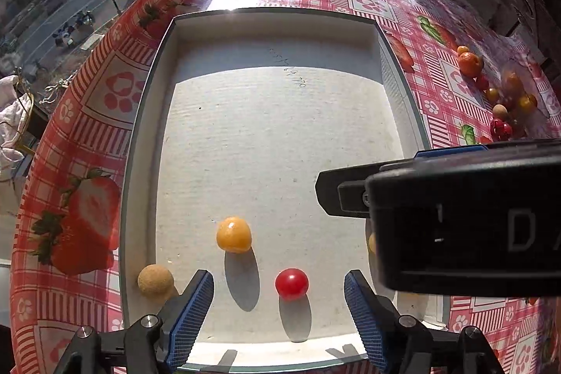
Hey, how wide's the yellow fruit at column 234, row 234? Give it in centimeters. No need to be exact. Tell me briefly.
Best guess: 2cm.

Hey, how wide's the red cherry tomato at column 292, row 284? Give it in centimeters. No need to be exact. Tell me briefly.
Best guess: 2cm.

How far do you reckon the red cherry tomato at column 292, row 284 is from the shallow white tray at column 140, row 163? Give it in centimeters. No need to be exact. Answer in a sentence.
I get 13cm.

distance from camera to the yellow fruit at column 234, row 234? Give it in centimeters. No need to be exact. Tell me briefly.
Depth: 14cm.

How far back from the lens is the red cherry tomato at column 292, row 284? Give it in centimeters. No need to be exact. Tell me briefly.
About 14cm from the camera.

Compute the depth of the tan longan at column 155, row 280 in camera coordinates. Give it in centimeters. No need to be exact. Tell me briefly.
Around 13cm.

